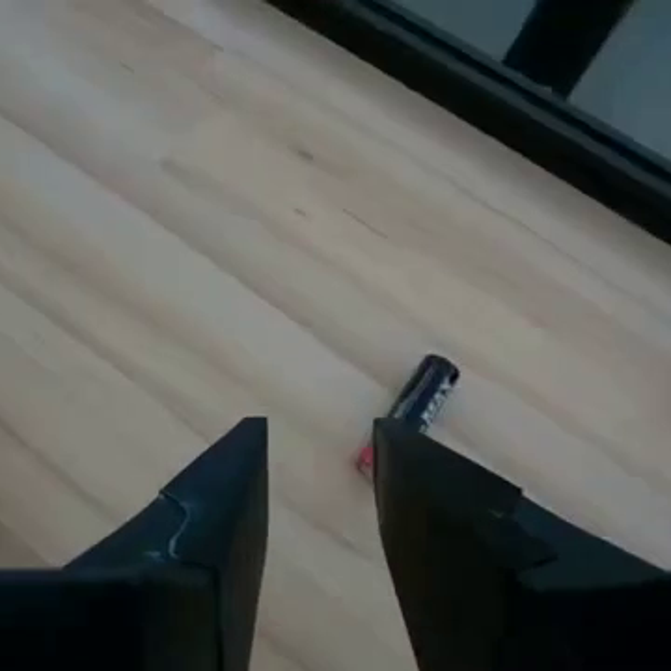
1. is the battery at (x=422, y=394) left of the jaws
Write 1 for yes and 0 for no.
0
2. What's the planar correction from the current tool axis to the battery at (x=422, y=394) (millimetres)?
45 right, 34 down
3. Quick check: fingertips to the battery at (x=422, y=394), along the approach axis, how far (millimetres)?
92
